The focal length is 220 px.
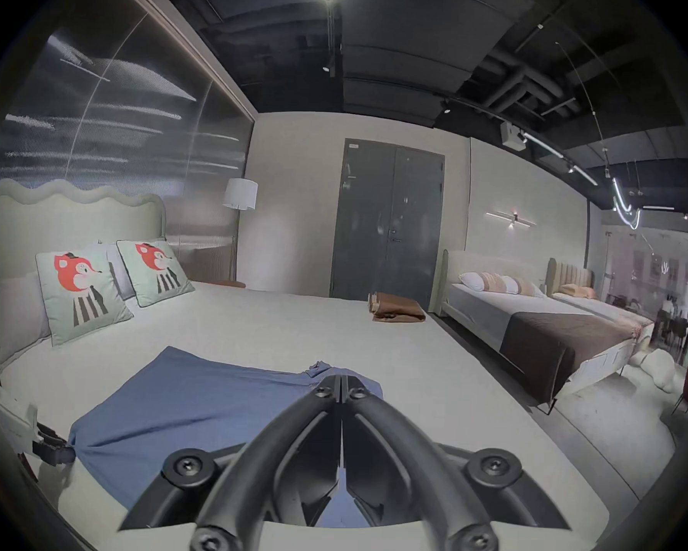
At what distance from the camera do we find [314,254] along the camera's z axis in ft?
9.570

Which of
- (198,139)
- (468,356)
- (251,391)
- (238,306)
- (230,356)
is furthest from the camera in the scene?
(198,139)

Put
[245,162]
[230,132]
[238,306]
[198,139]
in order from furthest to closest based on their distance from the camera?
[245,162], [230,132], [198,139], [238,306]

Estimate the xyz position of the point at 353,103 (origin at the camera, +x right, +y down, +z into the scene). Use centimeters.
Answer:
(12.6, -234.3, 238.9)

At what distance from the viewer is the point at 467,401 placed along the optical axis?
45.0 centimetres

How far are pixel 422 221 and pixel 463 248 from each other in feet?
2.502

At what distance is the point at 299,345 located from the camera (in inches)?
27.96

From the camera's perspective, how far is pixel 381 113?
2.528 m

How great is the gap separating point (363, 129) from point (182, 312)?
3056 mm

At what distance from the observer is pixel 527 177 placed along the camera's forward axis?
8.743 feet

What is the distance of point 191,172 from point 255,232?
1293mm

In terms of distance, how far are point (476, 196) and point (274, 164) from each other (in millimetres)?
2972

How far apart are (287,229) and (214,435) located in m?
2.778

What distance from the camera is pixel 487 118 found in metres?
2.553

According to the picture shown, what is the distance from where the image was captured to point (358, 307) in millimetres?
1222

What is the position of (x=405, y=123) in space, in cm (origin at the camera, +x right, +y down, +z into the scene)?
(87.7, -221.4, 262.3)

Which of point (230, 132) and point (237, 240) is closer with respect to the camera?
point (230, 132)

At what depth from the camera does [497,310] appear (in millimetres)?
1629

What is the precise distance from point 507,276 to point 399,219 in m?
1.782

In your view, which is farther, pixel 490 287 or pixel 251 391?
pixel 490 287

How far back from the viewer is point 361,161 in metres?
2.731

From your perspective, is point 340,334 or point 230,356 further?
point 340,334

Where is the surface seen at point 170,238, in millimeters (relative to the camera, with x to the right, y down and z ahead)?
(-1527, -340, 1518)
